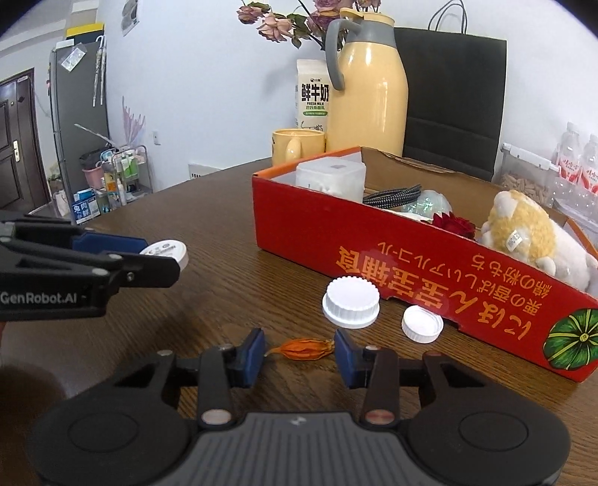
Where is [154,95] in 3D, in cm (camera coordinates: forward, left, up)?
(118.0, 82.0, 97.9)

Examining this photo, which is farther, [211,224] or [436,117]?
[436,117]

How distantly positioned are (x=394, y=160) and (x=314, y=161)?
0.625 ft

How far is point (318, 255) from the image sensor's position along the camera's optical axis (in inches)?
8.73

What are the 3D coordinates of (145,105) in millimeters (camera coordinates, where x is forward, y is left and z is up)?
(1270, 928, 989)

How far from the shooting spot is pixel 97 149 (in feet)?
5.929

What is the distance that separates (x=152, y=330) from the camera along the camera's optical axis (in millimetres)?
177

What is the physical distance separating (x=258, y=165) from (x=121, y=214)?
29.3 centimetres

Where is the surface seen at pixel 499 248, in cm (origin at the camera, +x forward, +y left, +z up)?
(14.9, -13.2, 1.4)

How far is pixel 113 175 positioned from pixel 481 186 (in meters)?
1.891

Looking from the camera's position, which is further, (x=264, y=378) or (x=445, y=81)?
(x=445, y=81)

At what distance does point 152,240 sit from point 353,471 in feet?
1.013

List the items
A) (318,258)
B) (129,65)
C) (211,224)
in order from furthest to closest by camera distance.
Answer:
(129,65) → (211,224) → (318,258)

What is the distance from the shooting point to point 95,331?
0.555 feet

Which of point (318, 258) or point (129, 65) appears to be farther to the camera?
point (129, 65)

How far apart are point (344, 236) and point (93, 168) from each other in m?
2.315

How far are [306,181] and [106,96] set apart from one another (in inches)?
106.25

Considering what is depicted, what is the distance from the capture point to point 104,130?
1.796 m

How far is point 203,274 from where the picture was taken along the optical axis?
232 mm

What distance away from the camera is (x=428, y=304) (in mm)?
182

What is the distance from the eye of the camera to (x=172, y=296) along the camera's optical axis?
0.207 m

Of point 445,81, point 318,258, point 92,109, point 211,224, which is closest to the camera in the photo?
point 318,258

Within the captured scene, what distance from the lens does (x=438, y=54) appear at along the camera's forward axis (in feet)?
1.164
